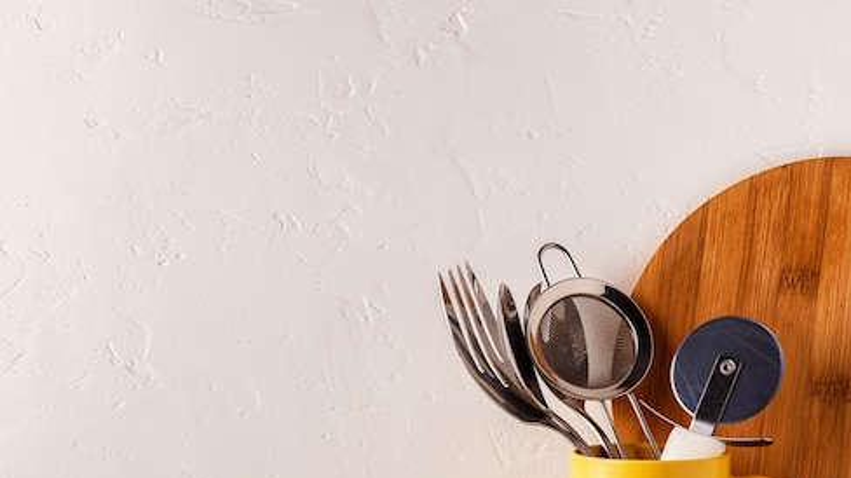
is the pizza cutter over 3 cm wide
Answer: Yes
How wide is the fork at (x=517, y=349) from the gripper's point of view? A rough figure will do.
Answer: 2 cm
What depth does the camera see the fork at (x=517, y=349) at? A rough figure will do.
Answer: 100 cm
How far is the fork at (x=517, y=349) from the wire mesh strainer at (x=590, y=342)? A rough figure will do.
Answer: 4 cm
